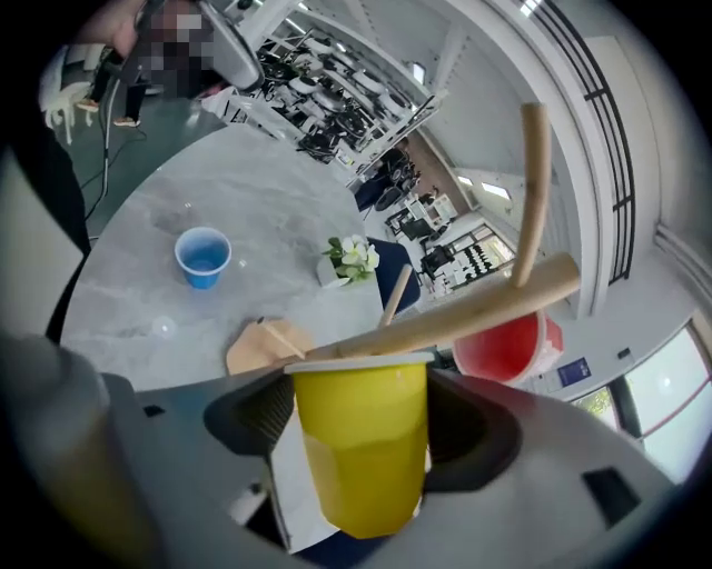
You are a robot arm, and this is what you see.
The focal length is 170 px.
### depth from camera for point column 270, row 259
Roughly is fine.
The camera is 33 cm from point column 270, row 259.

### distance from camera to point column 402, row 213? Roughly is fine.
Somewhere near 406 cm.

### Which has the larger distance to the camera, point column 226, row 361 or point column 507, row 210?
That would be point column 507, row 210.

